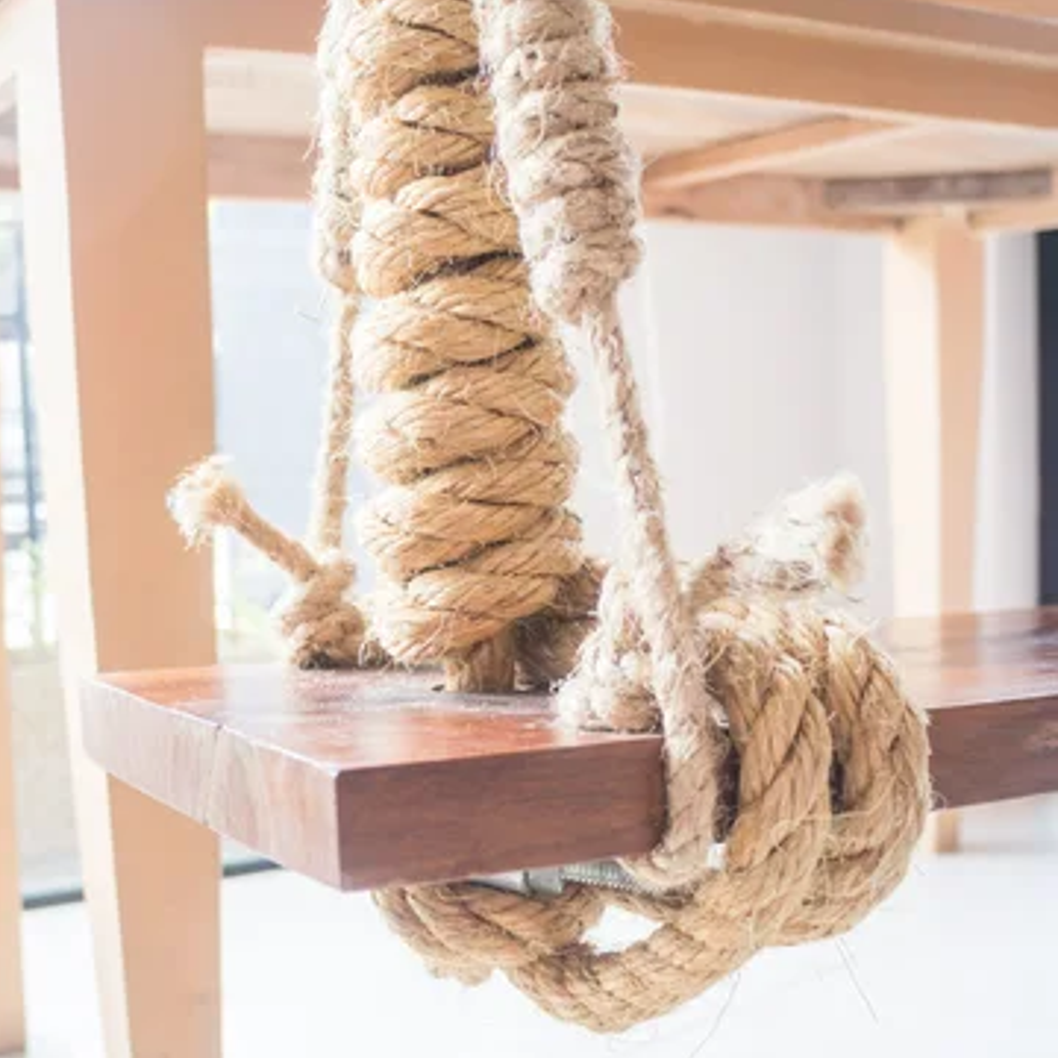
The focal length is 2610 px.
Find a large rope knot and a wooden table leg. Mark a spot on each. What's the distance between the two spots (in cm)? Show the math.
Large rope knot: pixel (771, 786), depth ≈ 92.6 cm
Wooden table leg: pixel (136, 562), depth ≈ 131.9 cm
Gap across the image ≈ 28.9 cm
Depth gap = 131.9 - 92.6 = 39.3 cm
Total distance = sqrt(gap across the image^2 + depth gap^2) = sqrt(28.9^2 + 39.3^2) = 48.8 cm
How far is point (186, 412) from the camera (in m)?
1.32
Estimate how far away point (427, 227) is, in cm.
104.3
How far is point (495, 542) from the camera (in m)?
1.05
